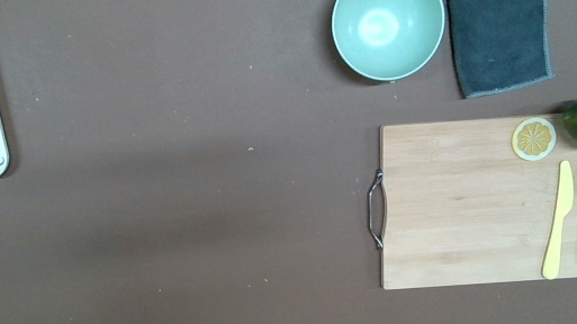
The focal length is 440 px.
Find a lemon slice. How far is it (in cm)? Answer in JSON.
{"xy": [534, 135], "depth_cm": 58.1}
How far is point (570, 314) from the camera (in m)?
0.650
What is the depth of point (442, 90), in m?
0.580
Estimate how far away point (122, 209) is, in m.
0.612
